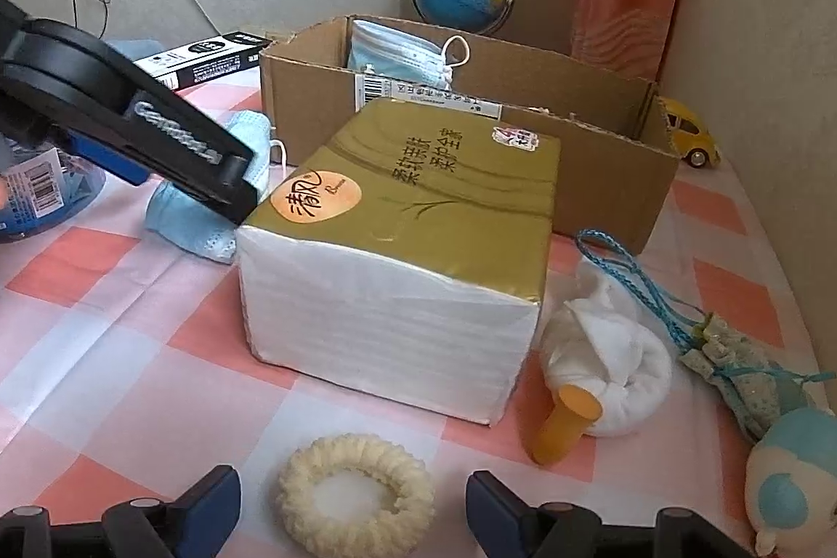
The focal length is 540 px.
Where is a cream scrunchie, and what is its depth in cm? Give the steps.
Position in the image: (387, 536)
Endpoints: (277, 496), (433, 503)
Apparent size = sqrt((433 - 277)**2 + (503 - 496)**2) = 156 px
Real size ~ 4.5 cm
Depth = focal length * real size / apparent size = 540 * 4.5 / 156 = 15.6 cm
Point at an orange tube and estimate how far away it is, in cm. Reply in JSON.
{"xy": [573, 412], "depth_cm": 15.6}
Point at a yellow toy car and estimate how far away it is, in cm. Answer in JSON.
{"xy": [694, 142], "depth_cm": 35.7}
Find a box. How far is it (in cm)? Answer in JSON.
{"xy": [395, 264], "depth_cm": 15.1}
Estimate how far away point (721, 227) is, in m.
0.295
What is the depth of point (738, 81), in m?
0.383
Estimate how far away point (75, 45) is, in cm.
10.8
